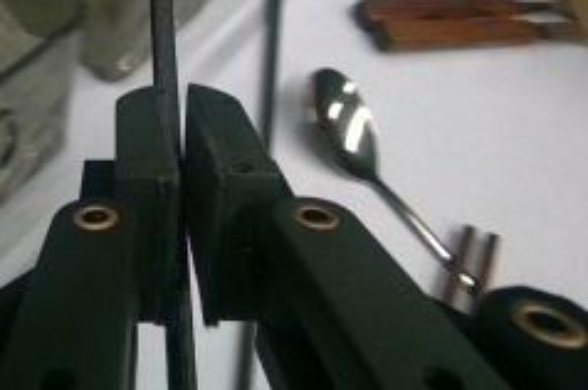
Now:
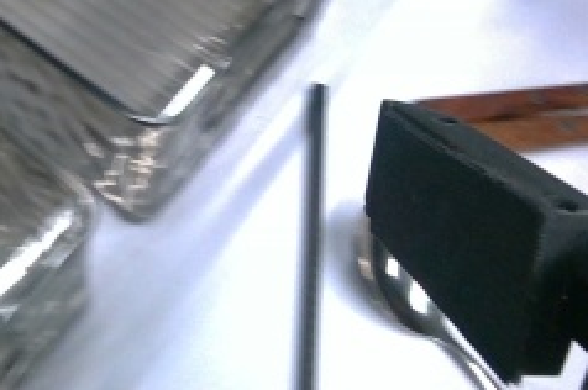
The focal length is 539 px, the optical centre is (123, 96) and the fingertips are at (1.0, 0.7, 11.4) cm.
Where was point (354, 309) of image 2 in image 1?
[301, 158]
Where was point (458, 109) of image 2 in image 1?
[395, 9]
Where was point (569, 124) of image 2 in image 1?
[486, 26]
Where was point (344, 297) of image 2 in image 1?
[293, 149]
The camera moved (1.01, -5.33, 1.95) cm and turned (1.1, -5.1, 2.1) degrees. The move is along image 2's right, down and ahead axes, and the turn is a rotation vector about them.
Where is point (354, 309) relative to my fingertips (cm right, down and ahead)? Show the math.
In image 1: (301, 158)
Lens distortion: small
Corrected for the turn = (301, 158) rotated by (-1.1, 5.1, -2.1) degrees = (359, 163)
Shift in y = 163 - 309 = -146 px
Pixels from centre = 163 - 96 = 67 px
Depth = (focal length × move down - pixels from centre × move ahead) / shift = (539 × (-5.33) - 67 × 1.95) / (-146) = (-2872.87 - 130.65) / (-146) = -3003.52 / (-146) = 20.6 cm
Right of the camera ≈ 8.9 cm
Down from the camera ≈ 8.2 cm
Offset = (right, down, depth) - fingertips = (8.9, 8.2, 20.6) - (1.0, 0.7, 11.4) = (7.9, 7.5, 9.2) cm
Between the fingers? no
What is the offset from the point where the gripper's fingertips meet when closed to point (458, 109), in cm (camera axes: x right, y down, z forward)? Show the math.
In image 1: (395, 9)
Lens distortion: small
Corrected for the turn = (395, 9) rotated by (-1.1, 5.1, -2.1) degrees = (454, 4)
Shift in y = 4 - 109 = -105 px
Pixels from centre = 4 - 96 = -92 px
Depth = (focal length × move down - pixels from centre × move ahead) / shift = (539 × (-5.33) - (-92) × 1.95) / (-105) = (-2872.87 - (-179.4)) / (-105) = -2693.47 / (-105) = 25.7 cm
Right of the camera ≈ 16.2 cm
Down from the camera ≈ 0.7 cm
Offset = (right, down, depth) - fingertips = (16.2, 0.7, 25.7) - (1.0, 0.7, 11.4) = (15.2, 0.0, 14.3) cm
Between the fingers? no
